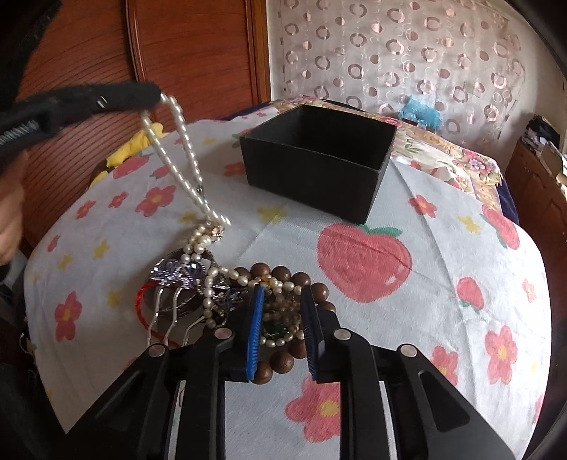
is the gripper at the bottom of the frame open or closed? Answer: open
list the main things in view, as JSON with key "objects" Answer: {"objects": ["black box", "pile of jewelry", "pearl-like bead strand", "brown bead strand", "table with floral and strawberry cloth", "gripper fingers", "patterned curtain", "wooden furniture"]}
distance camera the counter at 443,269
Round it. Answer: 15 cm
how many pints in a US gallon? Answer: 8 pints
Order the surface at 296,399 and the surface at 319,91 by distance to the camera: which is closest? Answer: the surface at 296,399
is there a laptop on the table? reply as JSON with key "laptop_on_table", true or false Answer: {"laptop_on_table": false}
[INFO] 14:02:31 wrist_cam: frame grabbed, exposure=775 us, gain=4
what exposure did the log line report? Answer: 775 us
